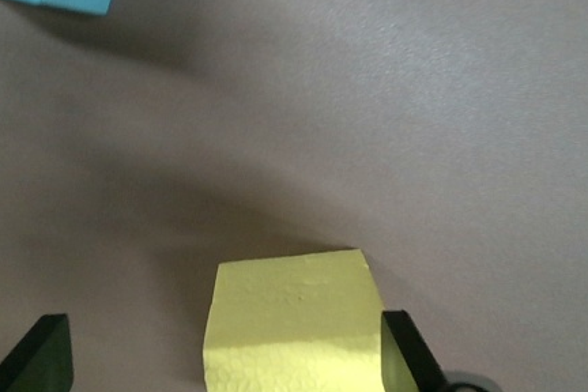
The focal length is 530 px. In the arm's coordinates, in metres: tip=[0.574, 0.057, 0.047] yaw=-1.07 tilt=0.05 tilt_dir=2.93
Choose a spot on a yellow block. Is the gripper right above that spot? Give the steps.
Yellow block: pixel (293, 350)
Where the gripper would land: (232, 289)
Offset right in the image ≈ 0.020 m
Offset up in the image ≈ -0.004 m
Image right, in the arm's axes = (cos(yaw), sin(yaw)) = (cos(-1.07), sin(-1.07)) = (0.480, -0.877)
Image up, in the arm's axes = (-sin(yaw), cos(yaw)) = (0.877, 0.480)
Move = offset right × image right + offset up × image up = 0.020 × (0.480, -0.877) + (-0.004) × (0.877, 0.480) = (0.006, -0.019) m
Goal = tip + move = (0.574, 0.057) + (0.006, -0.019) = (0.580, 0.038) m
Distance to move = √(0.006² + (-0.019)²) = 0.01992 m
Lined up (within 0.02 m)? 0.01992 < 0.02, so yes
